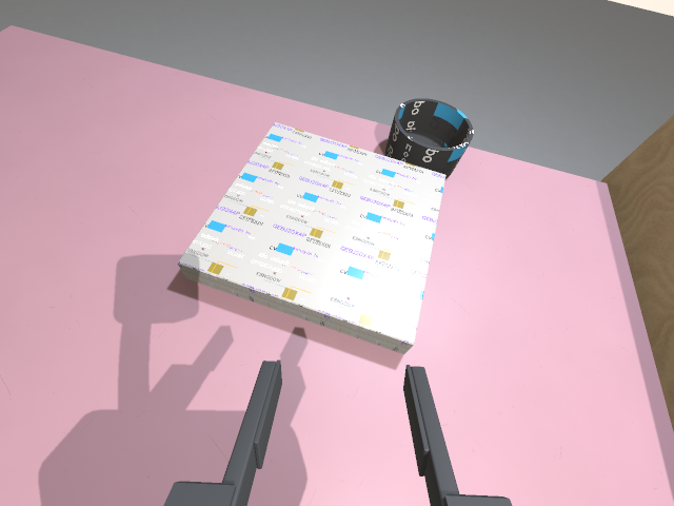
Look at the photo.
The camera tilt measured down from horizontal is 57 deg.
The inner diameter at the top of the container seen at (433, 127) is 3.1 inches.
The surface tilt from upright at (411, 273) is 90 deg.
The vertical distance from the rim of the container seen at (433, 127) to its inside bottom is 1.6 inches.
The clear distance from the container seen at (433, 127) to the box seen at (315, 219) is 0.2 inches.
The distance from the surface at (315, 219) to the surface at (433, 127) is 8.5 inches.
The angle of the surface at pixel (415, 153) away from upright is 1 deg.
